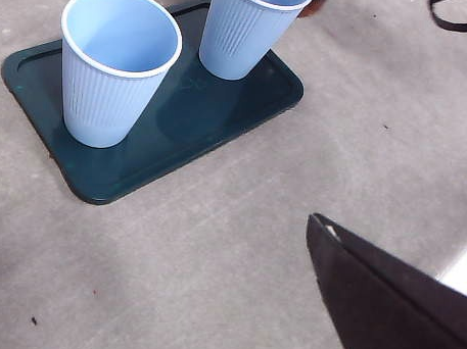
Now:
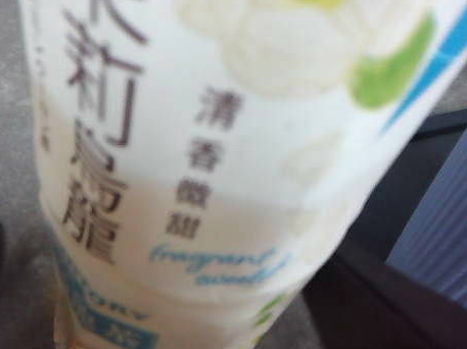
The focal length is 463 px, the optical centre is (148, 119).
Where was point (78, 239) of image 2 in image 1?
out of view
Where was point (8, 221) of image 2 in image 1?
out of view
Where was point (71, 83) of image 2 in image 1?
out of view
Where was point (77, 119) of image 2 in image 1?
out of view
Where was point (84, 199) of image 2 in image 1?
out of view
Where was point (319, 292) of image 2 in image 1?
on the gripper
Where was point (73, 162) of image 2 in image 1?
out of view
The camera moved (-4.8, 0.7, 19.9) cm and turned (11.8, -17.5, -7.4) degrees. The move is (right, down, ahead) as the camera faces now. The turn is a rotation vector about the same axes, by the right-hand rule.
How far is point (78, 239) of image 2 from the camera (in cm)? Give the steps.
Match in image 1: out of view, so can't triangulate
Depth ≈ 8.2 cm
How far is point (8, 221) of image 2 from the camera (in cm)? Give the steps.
Match in image 1: out of view, so can't triangulate
Depth ≈ 20.0 cm
